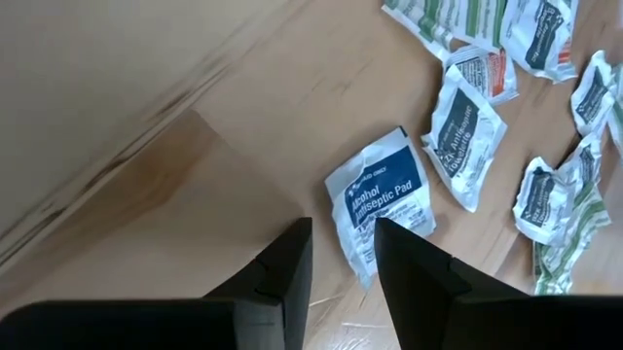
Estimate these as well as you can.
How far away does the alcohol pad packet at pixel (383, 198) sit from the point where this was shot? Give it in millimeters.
122 millimeters

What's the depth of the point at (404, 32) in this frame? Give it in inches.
4.8 inches

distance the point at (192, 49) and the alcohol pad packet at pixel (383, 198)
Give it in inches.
3.2 inches

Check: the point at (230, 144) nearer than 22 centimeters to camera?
yes

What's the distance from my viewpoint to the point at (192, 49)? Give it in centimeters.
8.5 centimeters

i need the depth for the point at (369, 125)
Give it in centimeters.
12.0 centimeters

